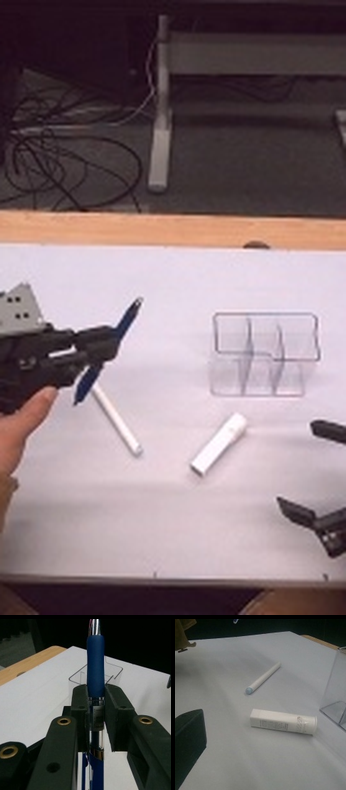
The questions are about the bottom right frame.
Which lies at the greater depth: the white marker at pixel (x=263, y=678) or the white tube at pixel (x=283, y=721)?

That would be the white marker.

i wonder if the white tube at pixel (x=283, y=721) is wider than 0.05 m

no

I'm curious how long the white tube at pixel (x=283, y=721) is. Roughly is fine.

around 0.09 m

